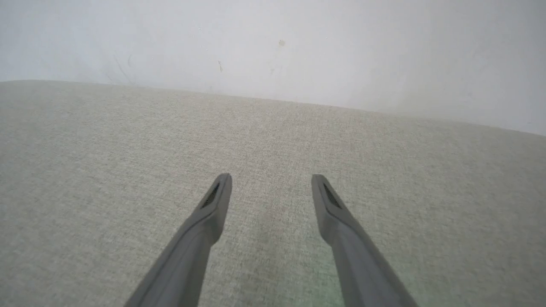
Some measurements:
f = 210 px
Query: Looking at this photo, what's the depth of the pale wall at (273, 42) (mm)? Digits only.
Result: 334
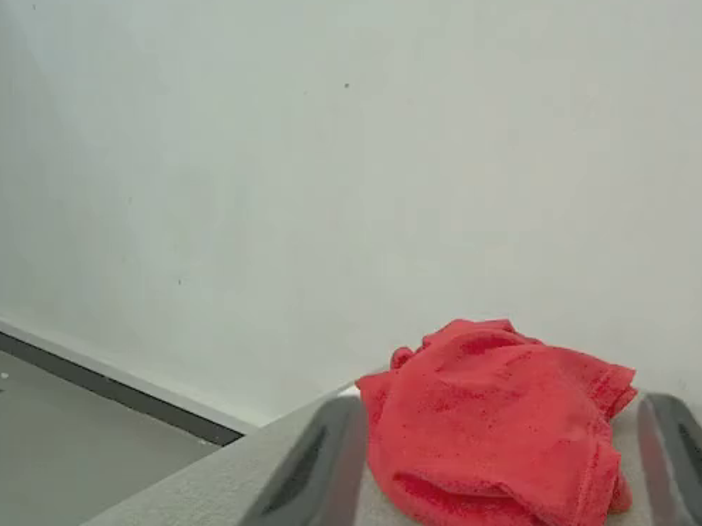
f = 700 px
Query: Looking at this photo, what's the depth of the garment at (494, 455) (mm)? Digits only.
Result: 355
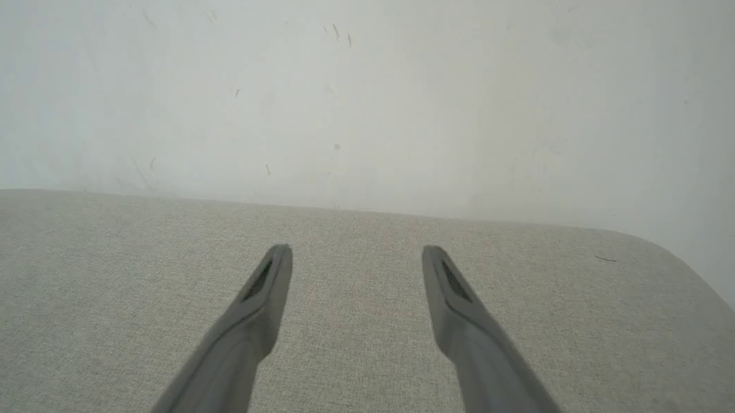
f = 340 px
Query: Looking at this photo, what's the depth of the spot at (526, 204) (mm)? Digits only.
Result: 508
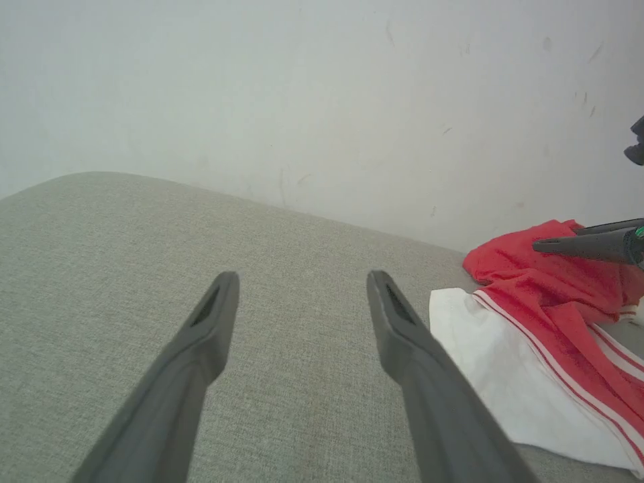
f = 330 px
Query: Looking at this photo, what's the depth of the pale wall at (290, 100) (mm)? Digits only.
Result: 478
